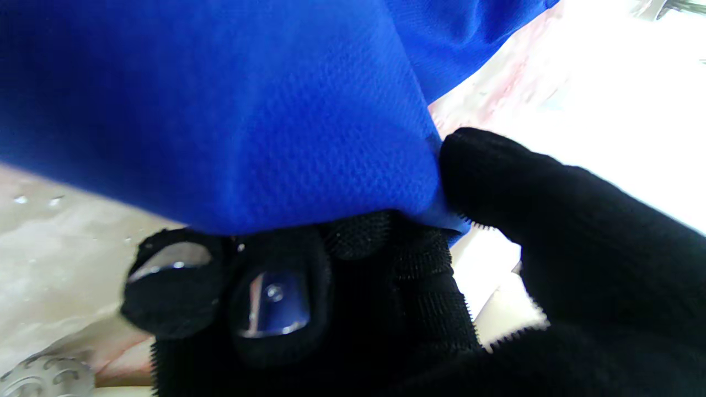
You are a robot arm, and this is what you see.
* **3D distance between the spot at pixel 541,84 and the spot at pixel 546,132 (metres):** 0.097
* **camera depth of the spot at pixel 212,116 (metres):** 0.068
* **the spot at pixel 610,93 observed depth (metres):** 0.589
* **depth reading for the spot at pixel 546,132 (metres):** 0.553
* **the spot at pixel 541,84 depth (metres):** 0.499
